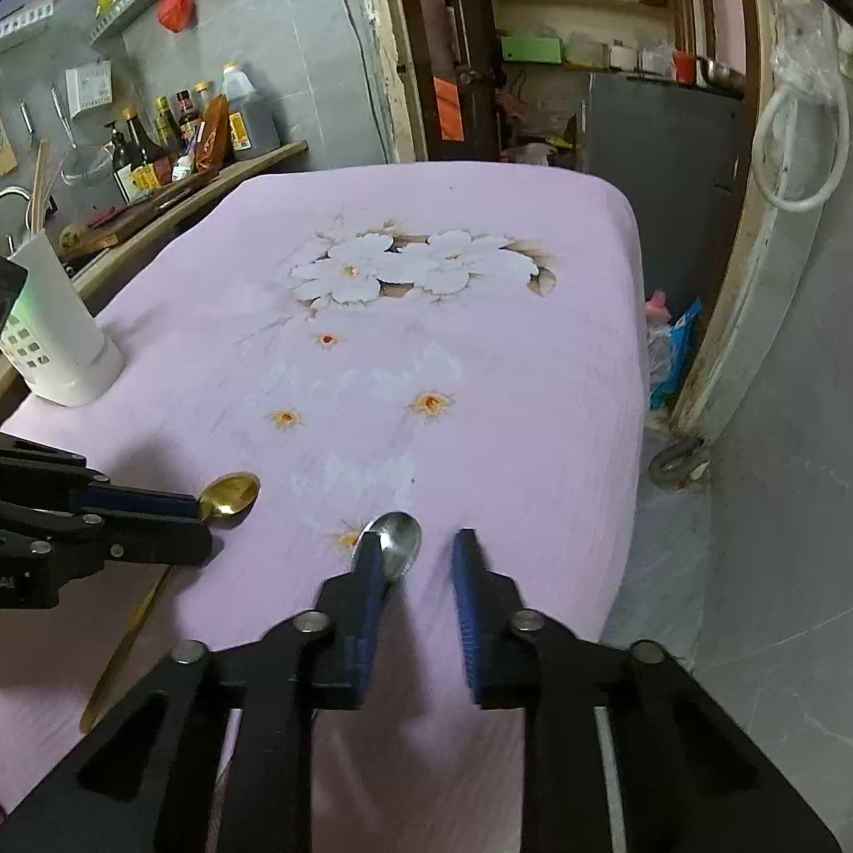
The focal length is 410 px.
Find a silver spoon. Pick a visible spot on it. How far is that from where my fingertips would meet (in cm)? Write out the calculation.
Where the fingertips would meet: pixel (415, 551), depth ≈ 12.9 cm
Silver spoon: pixel (399, 532), depth ≈ 13.1 cm
Ahead = object depth − fingertip depth = 13.1 − 12.9 = 0.2 cm
Right of the fingertips ≈ -0.5 cm
Down from the fingertips ≈ -0.6 cm
Distance = √(ahead² + right² + down²) = √(0.2² + (-0.5)² + (-0.6)²) = 0.8 cm
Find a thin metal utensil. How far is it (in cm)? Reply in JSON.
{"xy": [227, 500], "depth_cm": 14.9}
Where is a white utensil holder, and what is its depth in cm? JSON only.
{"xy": [77, 360], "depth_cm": 21.2}
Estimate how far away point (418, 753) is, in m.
0.090
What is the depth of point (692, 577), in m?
0.732
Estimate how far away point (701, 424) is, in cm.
86.4
